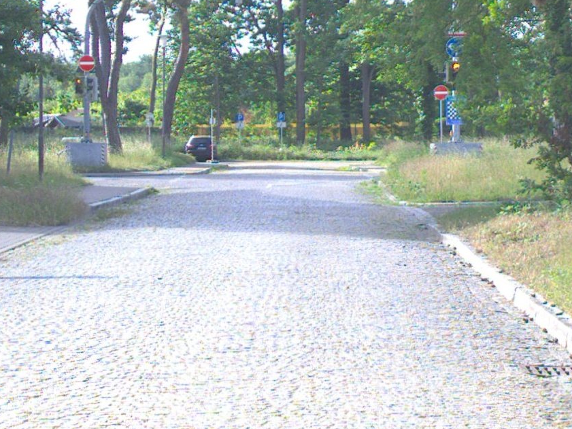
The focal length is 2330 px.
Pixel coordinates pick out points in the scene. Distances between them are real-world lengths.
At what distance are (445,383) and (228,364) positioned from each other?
1.61 metres

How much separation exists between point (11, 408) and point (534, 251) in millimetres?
14915

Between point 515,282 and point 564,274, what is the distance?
1733 mm

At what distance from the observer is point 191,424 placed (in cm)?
1233

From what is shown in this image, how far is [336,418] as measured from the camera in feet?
41.8

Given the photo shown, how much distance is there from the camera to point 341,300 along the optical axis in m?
21.6

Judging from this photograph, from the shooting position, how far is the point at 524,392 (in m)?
14.4

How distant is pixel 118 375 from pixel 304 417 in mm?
2328

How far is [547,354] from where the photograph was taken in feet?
56.2

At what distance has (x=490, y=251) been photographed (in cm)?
2893

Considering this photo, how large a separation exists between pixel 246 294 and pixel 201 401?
844 centimetres

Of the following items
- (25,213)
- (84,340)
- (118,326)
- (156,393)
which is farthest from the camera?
(25,213)

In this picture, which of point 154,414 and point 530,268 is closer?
point 154,414

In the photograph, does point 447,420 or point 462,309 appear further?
point 462,309

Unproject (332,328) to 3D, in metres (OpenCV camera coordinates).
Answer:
(0.37, 0.90, 18.44)

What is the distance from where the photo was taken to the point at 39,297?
72.7ft

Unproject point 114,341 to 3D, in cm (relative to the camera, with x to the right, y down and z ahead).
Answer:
(-126, 93, 1719)

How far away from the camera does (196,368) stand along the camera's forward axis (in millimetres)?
15334

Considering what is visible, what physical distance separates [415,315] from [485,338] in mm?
2123

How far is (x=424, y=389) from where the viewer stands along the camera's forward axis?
14.4 m

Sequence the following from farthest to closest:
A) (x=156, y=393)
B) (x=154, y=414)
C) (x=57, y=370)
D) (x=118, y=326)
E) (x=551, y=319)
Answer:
(x=551, y=319), (x=118, y=326), (x=57, y=370), (x=156, y=393), (x=154, y=414)

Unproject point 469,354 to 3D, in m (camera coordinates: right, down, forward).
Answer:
(1.32, 1.00, 16.81)

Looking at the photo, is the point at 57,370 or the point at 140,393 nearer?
the point at 140,393
